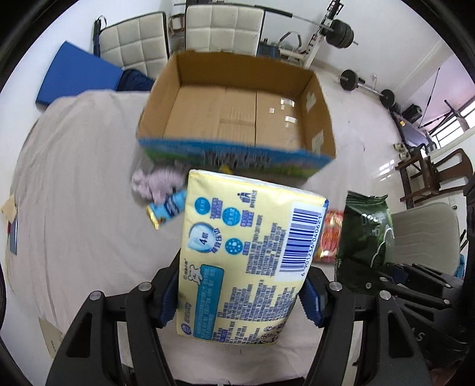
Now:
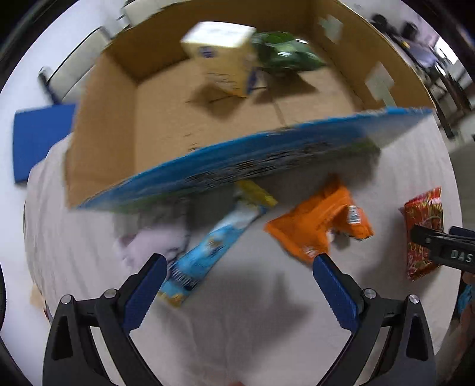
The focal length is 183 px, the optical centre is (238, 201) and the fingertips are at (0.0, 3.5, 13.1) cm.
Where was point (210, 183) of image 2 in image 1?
[210, 158]
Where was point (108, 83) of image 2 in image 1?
[170, 78]
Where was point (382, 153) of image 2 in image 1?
[308, 179]
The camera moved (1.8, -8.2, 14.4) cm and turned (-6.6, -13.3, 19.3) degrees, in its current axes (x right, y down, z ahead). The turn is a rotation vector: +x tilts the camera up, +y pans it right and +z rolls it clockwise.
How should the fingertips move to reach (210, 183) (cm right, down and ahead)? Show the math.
Same point in image 1: (210, 158)
Lens distortion: small
With the camera's turn undone = (210, 158) rotated by (6.6, 13.3, -19.3) degrees = (235, 141)
Parallax in y = 141 - 183 = -42 px
Pixels from centre = 141 - 201 = -60 px
Depth = (focal length * move down - pixels from centre * move ahead) / parallax = (183 * (-8.2) - (-60) * 14.4) / (-42) = (-1500.6 - (-864)) / (-42) = -636.6 / (-42) = 15.2 cm
Right of the camera = (x - centre x) * depth / focal length = (210 - 238) * 15.2 / 183 = -2.3 cm
Down from the camera = (y - centre y) * depth / focal length = (183 - 201) * 15.2 / 183 = -1.5 cm
Offset = (right, down, depth) - fingertips = (-2.3, -1.5, 15.2) - (0.0, 3.5, 13.1) = (-2.3, -5.0, 2.1) cm
Between the fingers? no
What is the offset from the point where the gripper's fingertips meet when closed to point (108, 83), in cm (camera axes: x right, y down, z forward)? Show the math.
Same point in image 1: (170, 78)
Lens distortion: too large to triangulate
Depth ≈ 16.1 cm
Right of the camera ≈ -17.9 cm
Down from the camera ≈ -16.1 cm
Offset = (right, down, depth) - fingertips = (-17.9, -16.1, 16.1) - (0.0, 3.5, 13.1) = (-17.9, -19.6, 3.0) cm
Between the fingers? no
